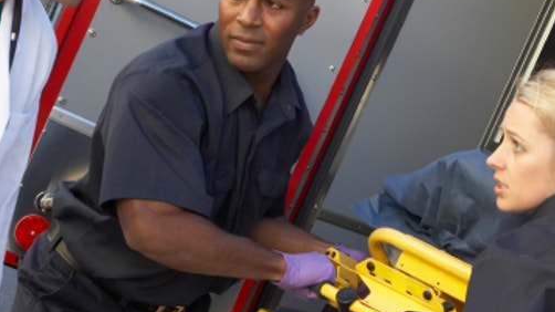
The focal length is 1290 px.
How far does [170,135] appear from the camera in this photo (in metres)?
3.10

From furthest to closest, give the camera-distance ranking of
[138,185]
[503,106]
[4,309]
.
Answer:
[4,309] > [503,106] > [138,185]

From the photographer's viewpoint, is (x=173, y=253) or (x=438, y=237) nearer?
(x=173, y=253)

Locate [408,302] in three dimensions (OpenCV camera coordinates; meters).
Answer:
(0.33, 0.37, 3.28)

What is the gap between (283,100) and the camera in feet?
11.4

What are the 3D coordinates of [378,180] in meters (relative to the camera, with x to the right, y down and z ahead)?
(0.36, 0.09, 4.64)

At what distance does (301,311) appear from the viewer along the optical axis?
4759 mm

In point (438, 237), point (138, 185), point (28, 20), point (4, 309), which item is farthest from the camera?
point (4, 309)

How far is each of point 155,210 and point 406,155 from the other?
1.84m

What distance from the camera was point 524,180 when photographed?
2.75 meters

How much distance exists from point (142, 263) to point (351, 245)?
1.66 meters

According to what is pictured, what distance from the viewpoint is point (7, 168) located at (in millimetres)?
2508

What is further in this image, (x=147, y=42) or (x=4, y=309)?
(x=4, y=309)

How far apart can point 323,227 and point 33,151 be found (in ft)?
3.38

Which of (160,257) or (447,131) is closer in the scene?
(160,257)

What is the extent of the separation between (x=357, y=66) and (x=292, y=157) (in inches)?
26.3

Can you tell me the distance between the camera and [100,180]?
325cm

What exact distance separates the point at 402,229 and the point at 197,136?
1.23 meters

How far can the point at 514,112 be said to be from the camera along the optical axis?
9.23ft

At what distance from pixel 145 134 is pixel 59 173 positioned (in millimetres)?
1280

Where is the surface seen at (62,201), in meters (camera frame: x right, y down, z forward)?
(-0.53, 0.11, 3.28)

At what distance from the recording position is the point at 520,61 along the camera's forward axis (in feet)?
16.9

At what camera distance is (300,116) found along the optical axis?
11.6 ft
